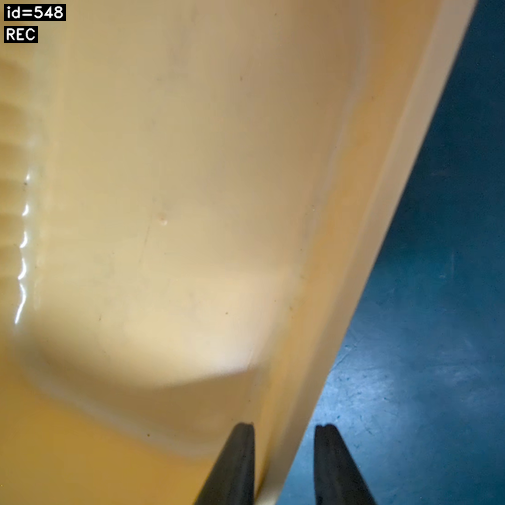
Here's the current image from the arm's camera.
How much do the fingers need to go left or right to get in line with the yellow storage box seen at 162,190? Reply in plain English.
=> About 0.052 m left.
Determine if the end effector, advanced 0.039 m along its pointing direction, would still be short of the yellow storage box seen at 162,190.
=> Yes.
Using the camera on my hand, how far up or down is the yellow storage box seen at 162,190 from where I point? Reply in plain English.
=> Around 0.055 m up, I think.
